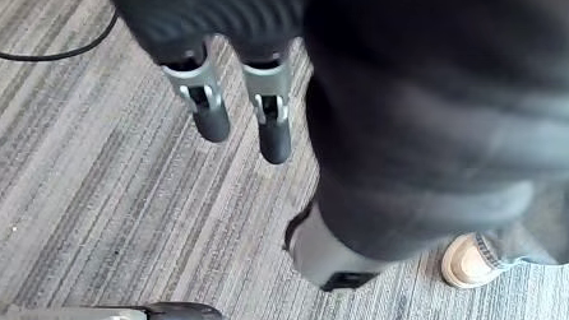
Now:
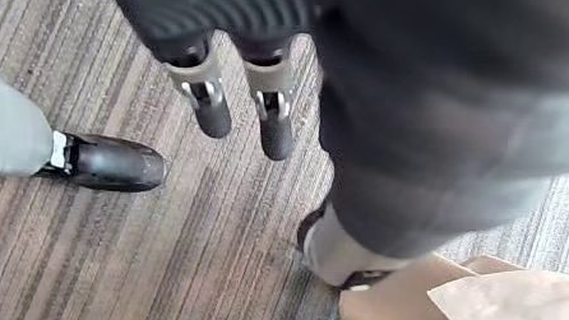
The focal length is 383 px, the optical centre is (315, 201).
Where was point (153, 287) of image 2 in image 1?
out of view
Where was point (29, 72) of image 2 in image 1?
[116, 252]
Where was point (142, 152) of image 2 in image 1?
[203, 312]
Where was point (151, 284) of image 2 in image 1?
out of view
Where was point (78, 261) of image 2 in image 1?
out of view
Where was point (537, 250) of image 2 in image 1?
out of view
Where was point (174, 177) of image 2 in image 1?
out of view
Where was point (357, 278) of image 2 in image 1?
on the gripper
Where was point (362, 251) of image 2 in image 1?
on the gripper
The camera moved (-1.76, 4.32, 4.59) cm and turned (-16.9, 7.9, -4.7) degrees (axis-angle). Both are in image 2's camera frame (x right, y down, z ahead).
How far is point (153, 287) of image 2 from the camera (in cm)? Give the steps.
Match in image 1: out of view, so can't triangulate
Depth by eye ≈ 51.9 cm
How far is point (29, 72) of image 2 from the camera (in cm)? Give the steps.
Match in image 1: (116, 252)
Lens distortion: small
With the camera's turn undone = (116, 252) rotated by (16.9, -7.9, 4.7) degrees = (41, 117)
Parallax in y = 117 − 72 = 45 px
Pixels from centre = 117 − 201 = -84 px
Depth = (focal length × move down − pixels from centre × move ahead) ÷ parallax = (383 × 4.32 − (-84) × 4.59) ÷ 45 = (1654.56 − (-385.56)) ÷ 45 = 2040.12 ÷ 45 = 45.3 cm
